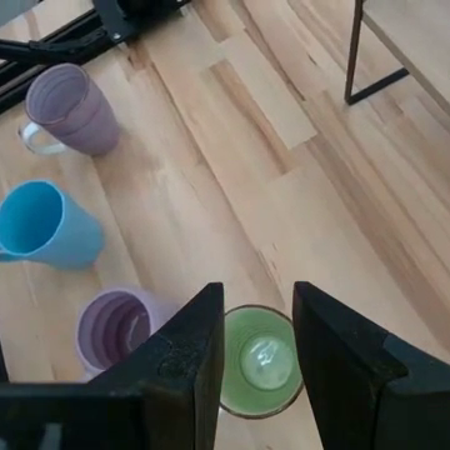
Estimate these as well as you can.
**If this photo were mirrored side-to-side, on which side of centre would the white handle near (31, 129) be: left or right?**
right

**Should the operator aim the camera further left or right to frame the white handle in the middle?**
left

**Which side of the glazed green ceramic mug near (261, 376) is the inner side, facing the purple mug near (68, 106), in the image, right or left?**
left

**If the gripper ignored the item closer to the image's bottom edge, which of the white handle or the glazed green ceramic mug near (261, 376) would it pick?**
the white handle

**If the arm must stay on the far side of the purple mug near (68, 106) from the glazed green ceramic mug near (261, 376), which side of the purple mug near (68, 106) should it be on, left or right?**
left

